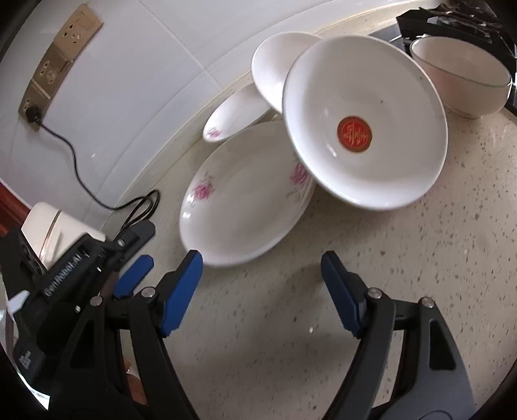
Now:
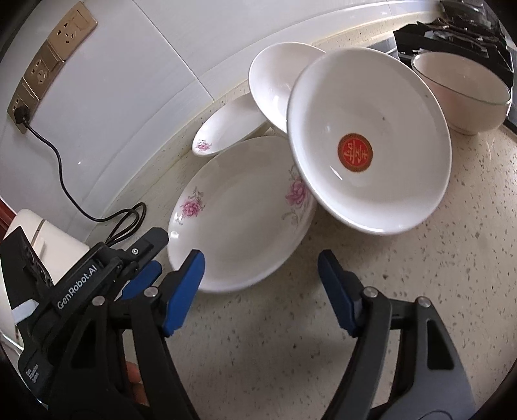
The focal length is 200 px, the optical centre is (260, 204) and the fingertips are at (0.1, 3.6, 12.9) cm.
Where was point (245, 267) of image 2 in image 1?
[251, 241]
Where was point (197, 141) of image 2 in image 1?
[208, 129]
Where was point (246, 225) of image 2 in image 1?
[253, 204]
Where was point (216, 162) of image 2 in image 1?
[225, 148]
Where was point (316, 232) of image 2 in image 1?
[318, 210]
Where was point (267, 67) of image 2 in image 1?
[270, 56]
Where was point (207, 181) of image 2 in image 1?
[217, 166]
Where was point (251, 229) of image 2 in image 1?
[257, 208]
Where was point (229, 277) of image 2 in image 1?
[237, 251]
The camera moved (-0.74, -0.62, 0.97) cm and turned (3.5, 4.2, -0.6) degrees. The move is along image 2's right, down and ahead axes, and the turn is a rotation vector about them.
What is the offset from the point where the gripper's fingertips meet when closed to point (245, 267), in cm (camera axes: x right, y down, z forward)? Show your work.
Match in image 1: (251, 241)
Lens distortion: too large to triangulate
Depth: about 14.1 cm
Right of the camera: about -1.1 cm
Down from the camera: about 4.6 cm
Offset = (right, down, depth) - fingertips = (-1.1, 4.6, 14.1) - (0.1, 3.6, 12.9) = (-1.2, 1.0, 1.2) cm
Between the fingers? maybe
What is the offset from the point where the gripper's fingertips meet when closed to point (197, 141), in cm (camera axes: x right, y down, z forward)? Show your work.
Match in image 1: (208, 129)
Lens distortion: small
With the camera's turn undone = (208, 129) rotated by (-3.5, -4.2, 0.6) degrees = (194, 141)
Disparity in x = 194 - 197 = -3 px, too small to triangulate
Depth: about 28.3 cm
Right of the camera: about -9.6 cm
Down from the camera: about -9.5 cm
Offset = (right, down, depth) - fingertips = (-9.6, -9.5, 28.3) - (0.1, 3.6, 12.9) = (-9.7, -13.1, 15.4) cm
Between the fingers? no
